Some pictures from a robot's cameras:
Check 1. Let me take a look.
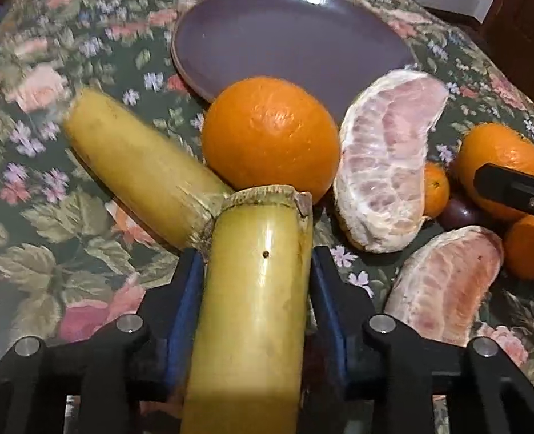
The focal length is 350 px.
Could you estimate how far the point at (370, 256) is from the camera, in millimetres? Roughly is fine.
about 164 mm

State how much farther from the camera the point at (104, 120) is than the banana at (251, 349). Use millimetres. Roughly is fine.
about 63 mm

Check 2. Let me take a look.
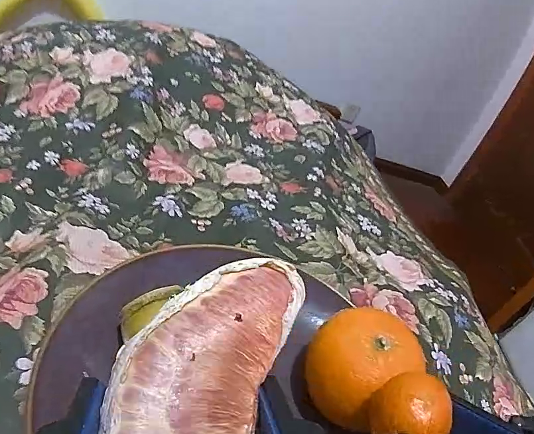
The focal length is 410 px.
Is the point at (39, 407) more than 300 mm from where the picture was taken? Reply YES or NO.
NO

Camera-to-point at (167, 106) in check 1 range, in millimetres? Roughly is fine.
about 202 mm

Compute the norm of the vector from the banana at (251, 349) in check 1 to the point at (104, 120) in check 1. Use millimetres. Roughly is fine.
about 127 mm

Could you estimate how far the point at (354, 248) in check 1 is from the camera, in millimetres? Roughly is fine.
about 166 mm

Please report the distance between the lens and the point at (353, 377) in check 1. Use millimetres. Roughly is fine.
about 69 mm

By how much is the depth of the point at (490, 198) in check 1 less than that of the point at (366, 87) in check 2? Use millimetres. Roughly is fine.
1551 mm

